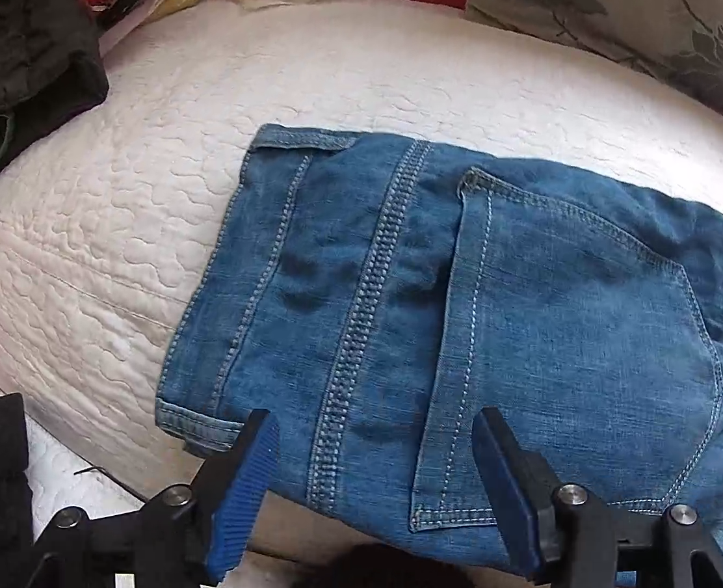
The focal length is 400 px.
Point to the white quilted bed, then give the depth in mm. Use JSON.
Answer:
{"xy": [135, 198], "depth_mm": 232}

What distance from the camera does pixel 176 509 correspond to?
0.216ft

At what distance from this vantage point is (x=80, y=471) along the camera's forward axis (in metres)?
0.20

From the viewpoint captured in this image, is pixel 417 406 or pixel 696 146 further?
pixel 696 146

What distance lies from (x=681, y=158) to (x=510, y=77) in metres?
0.17

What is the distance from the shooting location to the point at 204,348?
0.16 metres

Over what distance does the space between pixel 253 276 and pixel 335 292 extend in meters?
0.04

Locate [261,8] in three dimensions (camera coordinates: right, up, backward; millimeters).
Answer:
(-136, 380, -422)

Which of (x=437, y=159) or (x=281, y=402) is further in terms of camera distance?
(x=437, y=159)

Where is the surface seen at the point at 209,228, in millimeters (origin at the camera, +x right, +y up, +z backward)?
(-88, 38, -218)

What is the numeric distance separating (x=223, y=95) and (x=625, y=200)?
0.983 feet

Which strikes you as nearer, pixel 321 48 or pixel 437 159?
pixel 437 159

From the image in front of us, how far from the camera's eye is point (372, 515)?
13.3cm

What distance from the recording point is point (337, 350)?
161mm

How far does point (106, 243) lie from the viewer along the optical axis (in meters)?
0.22

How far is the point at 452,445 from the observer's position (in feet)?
0.47

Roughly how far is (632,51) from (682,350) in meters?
0.42

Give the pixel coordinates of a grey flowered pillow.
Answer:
(686, 14)

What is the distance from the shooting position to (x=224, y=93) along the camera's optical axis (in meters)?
0.29
